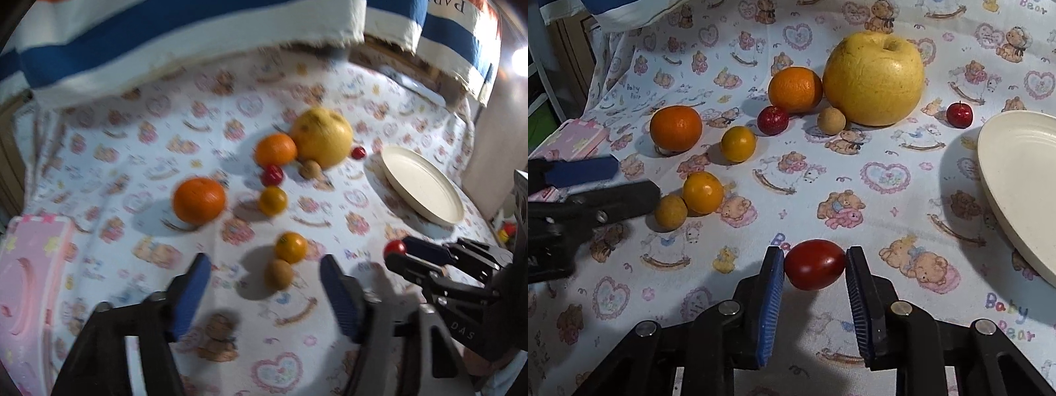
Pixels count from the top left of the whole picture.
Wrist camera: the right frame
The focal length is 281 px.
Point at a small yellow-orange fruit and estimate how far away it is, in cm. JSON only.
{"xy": [738, 143], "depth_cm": 21.1}
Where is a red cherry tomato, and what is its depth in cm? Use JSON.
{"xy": [814, 264], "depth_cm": 11.8}
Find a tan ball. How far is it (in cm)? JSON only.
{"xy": [832, 120], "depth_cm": 22.6}
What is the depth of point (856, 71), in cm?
20.2
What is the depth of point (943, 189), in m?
0.185
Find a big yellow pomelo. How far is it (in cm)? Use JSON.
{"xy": [874, 84], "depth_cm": 20.1}
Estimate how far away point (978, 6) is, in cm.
18.3
